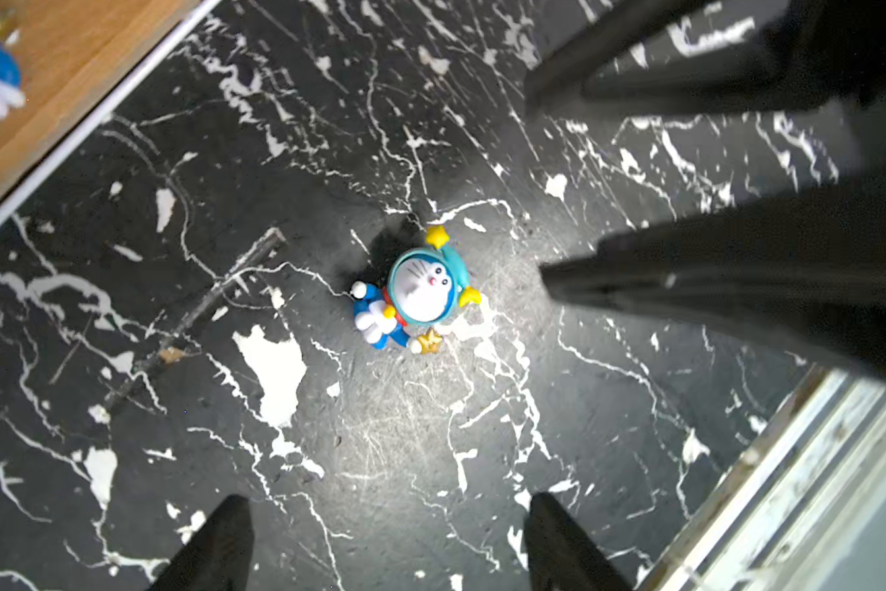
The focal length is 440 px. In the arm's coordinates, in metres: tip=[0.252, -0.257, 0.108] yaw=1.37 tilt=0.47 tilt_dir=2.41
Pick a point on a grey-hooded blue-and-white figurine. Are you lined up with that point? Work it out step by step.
Grey-hooded blue-and-white figurine: pixel (426, 291)
Going straight down, the gripper lands at: (336, 376)
Gap right in the image ≈ 0.031 m
Gap up in the image ≈ 0.037 m
Image right, in the arm's axes = (cos(yaw), sin(yaw)) = (cos(1.37), sin(1.37)) = (0.199, 0.980)
Image up, in the arm's axes = (-sin(yaw), cos(yaw)) = (-0.980, 0.199)
Move = gap right · image right + gap up · image up = 0.031 · (0.199, 0.980) + 0.037 · (-0.980, 0.199) = (-0.030, 0.038) m
Target = tip + move = (0.252, -0.257) + (-0.030, 0.038) = (0.222, -0.219) m
Length of the move = √((-0.030)² + 0.038²) = 0.048 m
Lined up (within 0.02 m)? 0.048 ≥ 0.02, so no
